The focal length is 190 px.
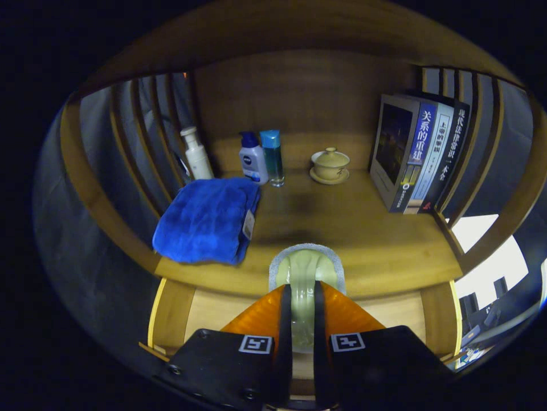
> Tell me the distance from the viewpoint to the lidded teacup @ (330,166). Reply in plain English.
Its depth is about 36.2 cm.
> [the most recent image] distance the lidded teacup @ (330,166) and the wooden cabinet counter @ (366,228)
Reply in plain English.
Straight line: 16.0 cm.
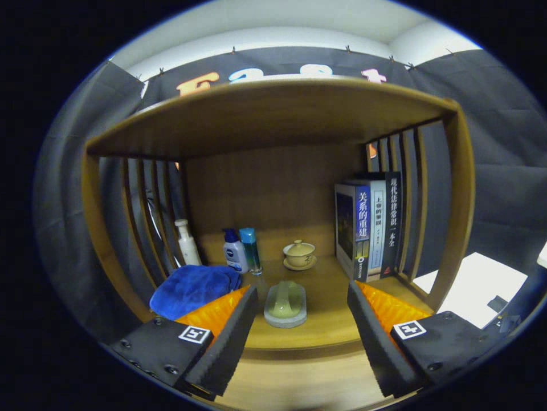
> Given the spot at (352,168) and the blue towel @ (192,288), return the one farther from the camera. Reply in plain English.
Probably the spot at (352,168).
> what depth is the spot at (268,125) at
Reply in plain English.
Close to 29.4 cm.
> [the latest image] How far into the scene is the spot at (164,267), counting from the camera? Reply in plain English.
About 36.4 cm from the camera.
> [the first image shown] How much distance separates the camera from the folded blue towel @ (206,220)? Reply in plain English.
The camera is 28.5 cm from the folded blue towel @ (206,220).
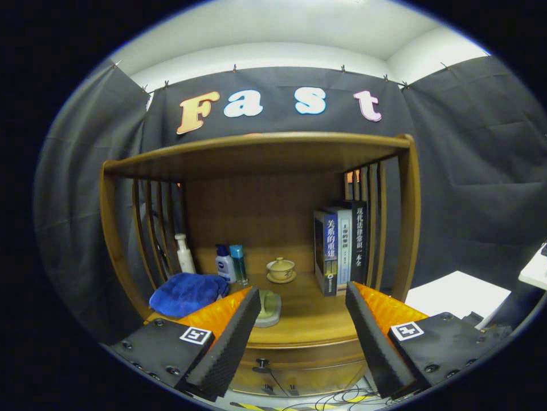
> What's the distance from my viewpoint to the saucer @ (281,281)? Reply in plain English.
About 51.1 cm.
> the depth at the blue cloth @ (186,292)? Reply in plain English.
37.4 cm from the camera.
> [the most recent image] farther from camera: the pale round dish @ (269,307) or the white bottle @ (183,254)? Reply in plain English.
The white bottle is further away.
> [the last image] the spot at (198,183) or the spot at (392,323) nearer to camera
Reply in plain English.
The spot at (392,323) is closer.
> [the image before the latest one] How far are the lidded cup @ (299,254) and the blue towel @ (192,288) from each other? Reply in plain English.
The distance is about 26.8 cm.
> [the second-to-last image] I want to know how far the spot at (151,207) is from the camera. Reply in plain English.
The spot at (151,207) sits about 36.3 cm away.
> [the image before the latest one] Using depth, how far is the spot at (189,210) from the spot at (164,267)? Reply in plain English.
Close to 23.4 cm.
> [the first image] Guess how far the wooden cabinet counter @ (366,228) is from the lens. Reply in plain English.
It's about 29.6 cm away.
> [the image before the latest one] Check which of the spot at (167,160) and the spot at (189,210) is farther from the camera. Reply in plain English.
I'd go with the spot at (189,210).
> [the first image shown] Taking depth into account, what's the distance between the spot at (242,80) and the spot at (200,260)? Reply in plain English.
Around 43.5 cm.
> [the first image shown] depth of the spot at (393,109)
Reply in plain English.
Approximately 24.6 cm.
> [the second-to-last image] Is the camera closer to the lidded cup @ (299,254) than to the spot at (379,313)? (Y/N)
N.
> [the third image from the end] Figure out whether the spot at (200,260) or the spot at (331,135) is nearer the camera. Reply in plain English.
The spot at (200,260), I think.
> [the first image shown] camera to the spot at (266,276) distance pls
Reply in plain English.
Roughly 25.5 cm from the viewpoint.
